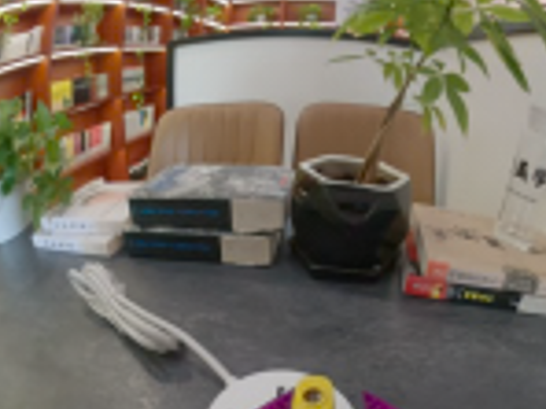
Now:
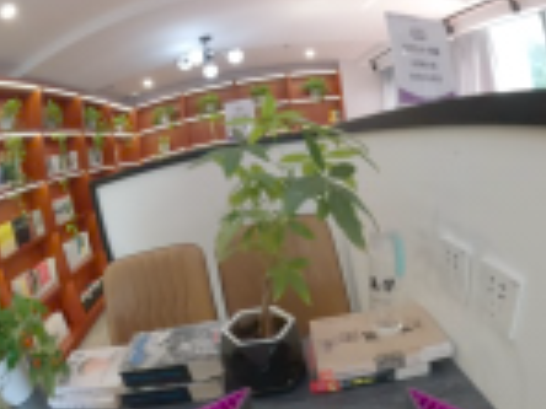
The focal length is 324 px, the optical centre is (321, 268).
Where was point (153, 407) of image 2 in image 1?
[160, 260]
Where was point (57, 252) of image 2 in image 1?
[115, 118]
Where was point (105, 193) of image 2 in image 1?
[183, 54]
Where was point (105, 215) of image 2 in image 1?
[177, 77]
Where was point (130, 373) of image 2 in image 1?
[144, 202]
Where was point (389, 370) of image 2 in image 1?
[515, 293]
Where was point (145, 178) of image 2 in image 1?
[234, 46]
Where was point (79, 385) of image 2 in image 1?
[75, 216]
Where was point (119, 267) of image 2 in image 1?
[179, 115]
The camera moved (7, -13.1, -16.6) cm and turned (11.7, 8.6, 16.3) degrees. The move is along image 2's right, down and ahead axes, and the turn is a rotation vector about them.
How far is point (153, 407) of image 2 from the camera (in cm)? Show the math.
Match in image 1: (160, 260)
Lens distortion: too large to triangulate
Depth ≈ 50.3 cm
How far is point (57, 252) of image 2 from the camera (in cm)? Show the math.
Match in image 1: (115, 118)
Lens distortion: too large to triangulate
Depth ≈ 198.5 cm
